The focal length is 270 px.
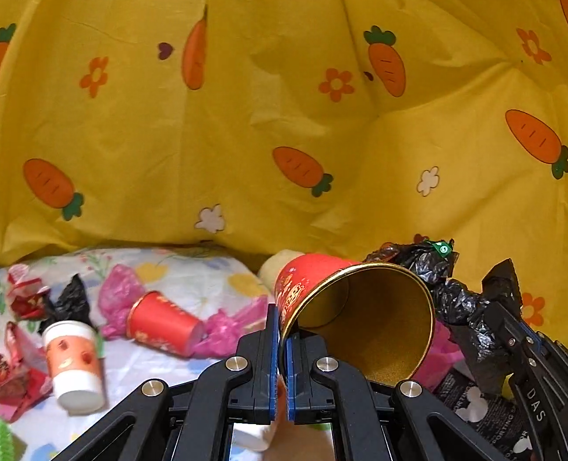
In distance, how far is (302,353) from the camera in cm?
8.5

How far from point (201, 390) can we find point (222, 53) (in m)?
0.554

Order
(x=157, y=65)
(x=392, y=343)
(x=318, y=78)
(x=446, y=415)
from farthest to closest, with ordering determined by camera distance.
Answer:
(x=318, y=78) → (x=157, y=65) → (x=392, y=343) → (x=446, y=415)

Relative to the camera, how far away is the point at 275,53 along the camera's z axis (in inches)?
19.38

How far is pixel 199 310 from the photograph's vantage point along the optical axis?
1.260 ft

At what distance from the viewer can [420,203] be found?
0.528 m

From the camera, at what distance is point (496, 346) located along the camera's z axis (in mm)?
130

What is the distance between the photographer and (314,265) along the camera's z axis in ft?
0.400

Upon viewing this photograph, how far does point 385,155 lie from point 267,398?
0.649 meters

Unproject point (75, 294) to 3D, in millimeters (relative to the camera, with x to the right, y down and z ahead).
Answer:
(-255, 73, 246)

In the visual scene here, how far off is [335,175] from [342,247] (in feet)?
0.641

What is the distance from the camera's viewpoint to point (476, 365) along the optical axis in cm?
14.1

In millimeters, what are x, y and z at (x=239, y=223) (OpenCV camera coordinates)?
(-91, -15, 548)

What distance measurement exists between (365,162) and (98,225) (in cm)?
63.2

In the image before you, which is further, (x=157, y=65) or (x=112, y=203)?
(x=112, y=203)

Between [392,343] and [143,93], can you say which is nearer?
[392,343]

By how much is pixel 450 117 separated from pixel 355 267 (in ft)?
1.820

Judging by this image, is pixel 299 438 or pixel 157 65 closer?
pixel 299 438

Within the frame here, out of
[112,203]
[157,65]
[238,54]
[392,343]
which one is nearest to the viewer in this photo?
[392,343]

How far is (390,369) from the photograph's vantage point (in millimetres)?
115

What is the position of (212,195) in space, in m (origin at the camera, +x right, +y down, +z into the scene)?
(-0.132, -0.066, 0.481)

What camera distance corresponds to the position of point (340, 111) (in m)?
0.580

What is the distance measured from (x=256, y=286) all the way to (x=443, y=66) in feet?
1.920
